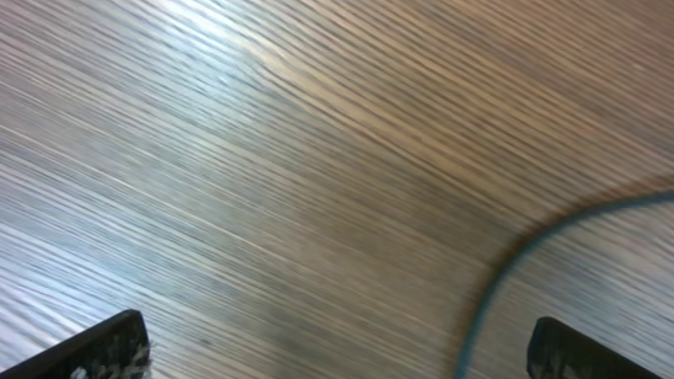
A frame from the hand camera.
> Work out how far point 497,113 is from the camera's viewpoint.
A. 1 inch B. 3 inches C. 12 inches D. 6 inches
D
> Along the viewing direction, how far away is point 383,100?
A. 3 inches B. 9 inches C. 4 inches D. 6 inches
D
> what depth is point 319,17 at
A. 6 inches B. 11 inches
A
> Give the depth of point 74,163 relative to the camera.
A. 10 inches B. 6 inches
B
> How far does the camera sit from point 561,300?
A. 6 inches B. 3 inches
A
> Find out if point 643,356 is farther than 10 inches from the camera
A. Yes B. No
B
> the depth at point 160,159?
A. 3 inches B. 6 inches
B
